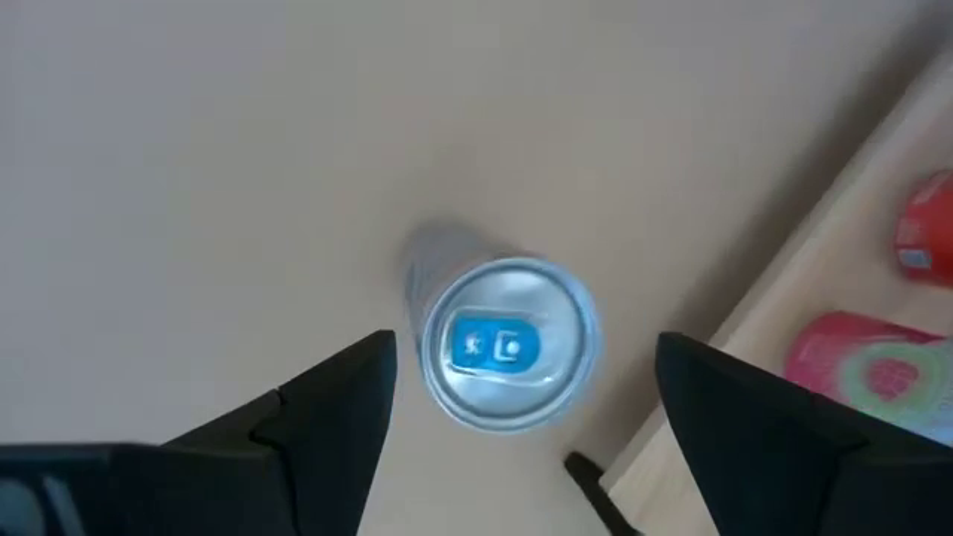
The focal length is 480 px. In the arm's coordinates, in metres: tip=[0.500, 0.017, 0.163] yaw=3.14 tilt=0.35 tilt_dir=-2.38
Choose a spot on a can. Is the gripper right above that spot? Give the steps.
Can: at (925, 228)
Spot straight below the gripper: (427, 271)
Error right in the picture ~ 0.244 m
Error up in the picture ~ 0.024 m
Picture right, in the arm's axes = (cos(yaw), sin(yaw)) = (cos(3.14), sin(3.14)) = (-1.000, 0.002)
Picture up, in the arm's axes = (-sin(yaw), cos(yaw)) = (-0.002, -1.000)
Move = error right * picture right + error up * picture up = 0.244 * (-1.000, 0.002) + 0.024 * (-0.002, -1.000) = (-0.244, -0.024) m
New position = tip + move = (0.500, 0.017) + (-0.244, -0.024) = (0.256, -0.007) m
Distance to move = sqrt((-0.244)**2 + (-0.024)**2) = 0.245 m
Lined up (within 0.02 m)? 0.245 >= 0.02, so no
